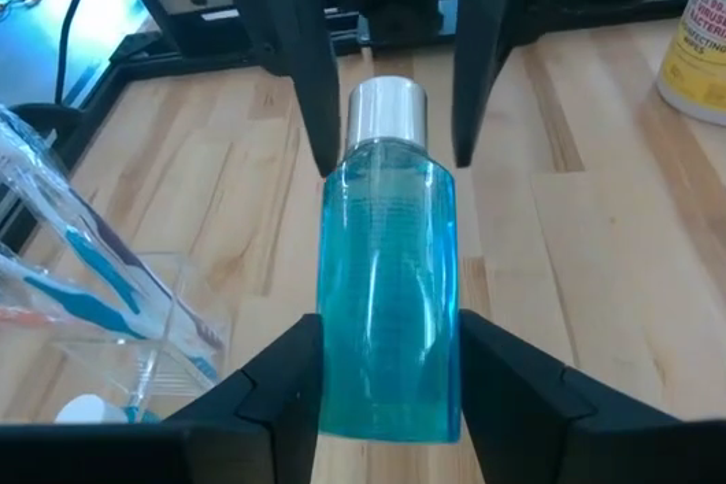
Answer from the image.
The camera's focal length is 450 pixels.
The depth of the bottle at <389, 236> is 0.102 metres.
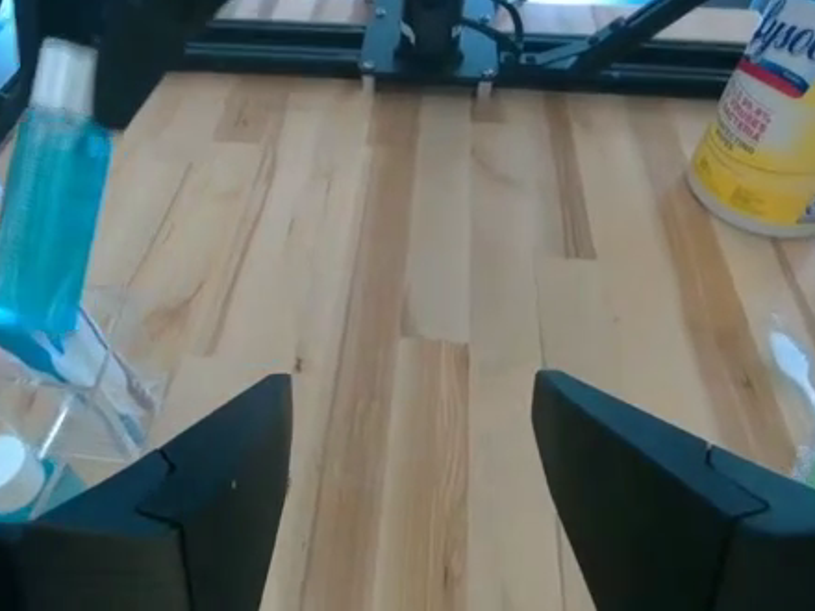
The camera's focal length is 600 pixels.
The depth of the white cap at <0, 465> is 0.224 metres.
